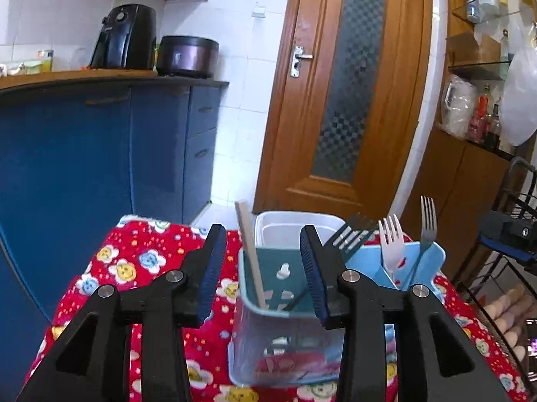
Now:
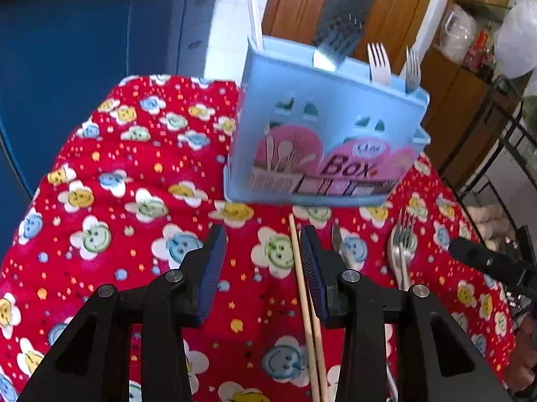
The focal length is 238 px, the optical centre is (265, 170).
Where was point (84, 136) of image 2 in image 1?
[84, 290]
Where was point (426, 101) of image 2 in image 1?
[442, 258]
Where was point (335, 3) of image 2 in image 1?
[337, 99]
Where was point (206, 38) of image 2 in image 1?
[212, 145]
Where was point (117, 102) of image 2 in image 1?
[116, 251]
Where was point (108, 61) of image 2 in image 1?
[111, 178]
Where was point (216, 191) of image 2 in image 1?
[221, 371]
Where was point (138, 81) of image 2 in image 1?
[137, 225]
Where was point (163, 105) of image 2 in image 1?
[163, 262]
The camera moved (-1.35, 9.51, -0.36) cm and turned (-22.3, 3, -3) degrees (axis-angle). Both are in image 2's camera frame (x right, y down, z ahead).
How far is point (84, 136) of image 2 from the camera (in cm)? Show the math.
In image 1: (84, 290)
Lens distortion: too large to triangulate
Depth ≈ 23.2 cm
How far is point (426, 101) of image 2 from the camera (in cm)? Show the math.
In image 1: (442, 258)
Lens distortion: too large to triangulate
Depth ≈ 20.4 cm
